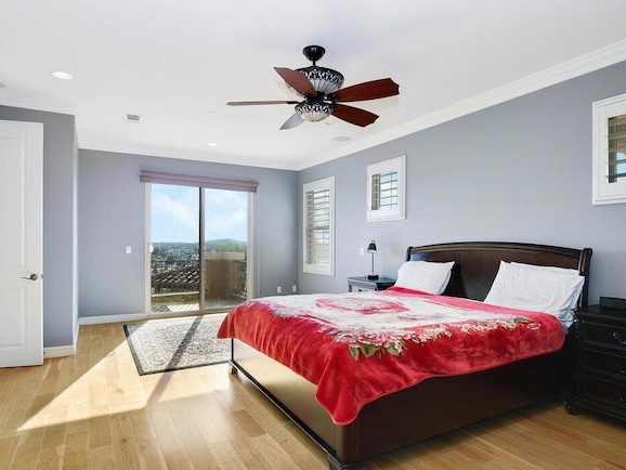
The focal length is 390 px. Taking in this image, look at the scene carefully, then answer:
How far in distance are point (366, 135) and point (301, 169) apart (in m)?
2.12

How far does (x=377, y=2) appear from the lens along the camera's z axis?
244cm

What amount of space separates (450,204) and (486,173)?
52 centimetres

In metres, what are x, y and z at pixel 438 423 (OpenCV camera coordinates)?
(0.73, 1.11, 2.27)

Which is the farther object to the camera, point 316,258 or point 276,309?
point 316,258

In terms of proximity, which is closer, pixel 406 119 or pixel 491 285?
pixel 491 285

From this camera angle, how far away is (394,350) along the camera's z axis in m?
2.08

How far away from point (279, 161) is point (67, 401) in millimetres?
5055

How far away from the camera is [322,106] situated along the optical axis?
116 inches

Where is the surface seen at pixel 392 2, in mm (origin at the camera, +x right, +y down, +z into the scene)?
(487, -1421, 2442)

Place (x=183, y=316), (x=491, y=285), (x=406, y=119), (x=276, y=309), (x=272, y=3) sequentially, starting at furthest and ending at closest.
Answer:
(x=183, y=316), (x=406, y=119), (x=491, y=285), (x=276, y=309), (x=272, y=3)

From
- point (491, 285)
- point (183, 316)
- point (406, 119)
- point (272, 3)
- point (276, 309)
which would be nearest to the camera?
point (272, 3)

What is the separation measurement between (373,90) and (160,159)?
4.54 m

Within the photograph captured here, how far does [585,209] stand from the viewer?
318 cm

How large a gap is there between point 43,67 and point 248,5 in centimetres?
206

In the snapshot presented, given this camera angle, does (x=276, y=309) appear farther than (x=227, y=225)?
No

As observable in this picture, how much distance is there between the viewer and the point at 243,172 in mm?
6921

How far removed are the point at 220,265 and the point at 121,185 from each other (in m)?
1.99

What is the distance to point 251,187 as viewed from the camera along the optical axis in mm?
6915

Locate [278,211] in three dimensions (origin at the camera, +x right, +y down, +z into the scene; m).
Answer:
(-0.63, -0.42, 7.22)

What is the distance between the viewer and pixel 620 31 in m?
2.78

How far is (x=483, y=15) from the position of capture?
2.59 meters

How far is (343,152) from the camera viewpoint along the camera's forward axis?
19.8 feet
